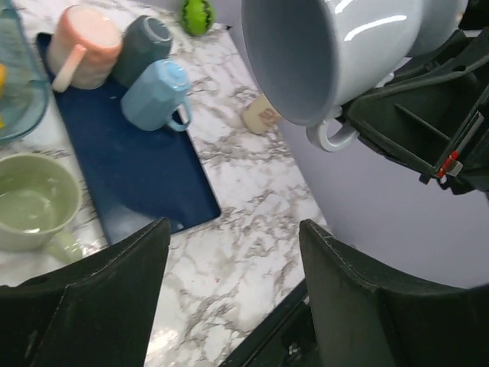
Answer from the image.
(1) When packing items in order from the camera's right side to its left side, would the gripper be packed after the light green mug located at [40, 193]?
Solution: no
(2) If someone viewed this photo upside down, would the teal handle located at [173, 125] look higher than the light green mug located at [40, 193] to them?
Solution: no
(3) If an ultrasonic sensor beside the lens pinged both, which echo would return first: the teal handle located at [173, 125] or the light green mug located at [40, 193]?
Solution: the light green mug
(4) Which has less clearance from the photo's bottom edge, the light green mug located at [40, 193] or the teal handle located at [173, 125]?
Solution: the light green mug
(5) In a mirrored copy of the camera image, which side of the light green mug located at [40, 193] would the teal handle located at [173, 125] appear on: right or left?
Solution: left
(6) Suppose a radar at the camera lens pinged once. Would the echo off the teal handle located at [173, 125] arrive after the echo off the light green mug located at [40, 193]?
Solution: yes
